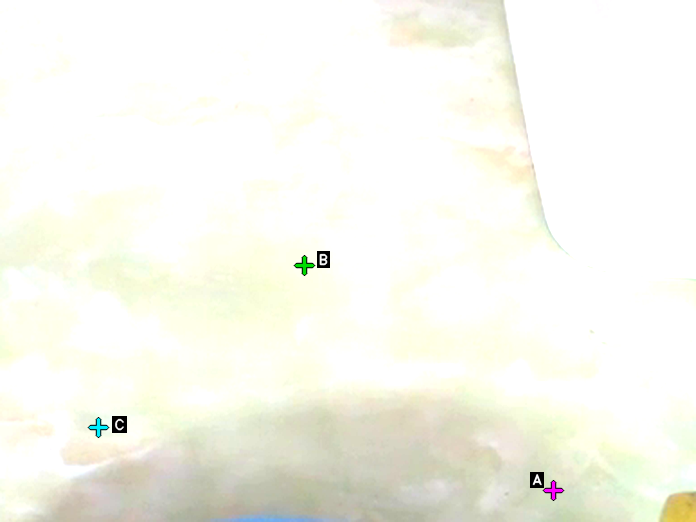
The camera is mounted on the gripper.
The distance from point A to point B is 9.2 cm.
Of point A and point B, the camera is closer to point A.
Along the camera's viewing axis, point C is 17.6 cm out.
